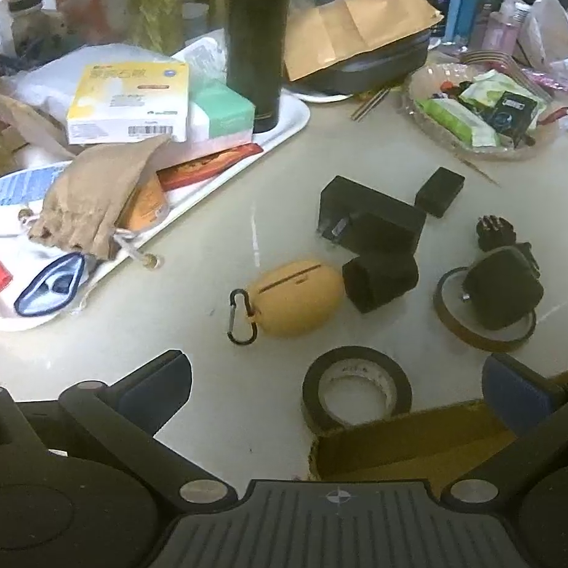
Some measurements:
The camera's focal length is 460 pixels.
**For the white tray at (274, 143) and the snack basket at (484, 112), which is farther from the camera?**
The snack basket

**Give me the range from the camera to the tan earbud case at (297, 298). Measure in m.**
0.32 meters

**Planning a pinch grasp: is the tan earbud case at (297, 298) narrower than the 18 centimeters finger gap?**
Yes

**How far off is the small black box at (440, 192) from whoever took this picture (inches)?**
18 inches

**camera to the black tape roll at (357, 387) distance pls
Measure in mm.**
305 millimeters

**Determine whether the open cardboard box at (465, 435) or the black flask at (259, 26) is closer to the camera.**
The open cardboard box

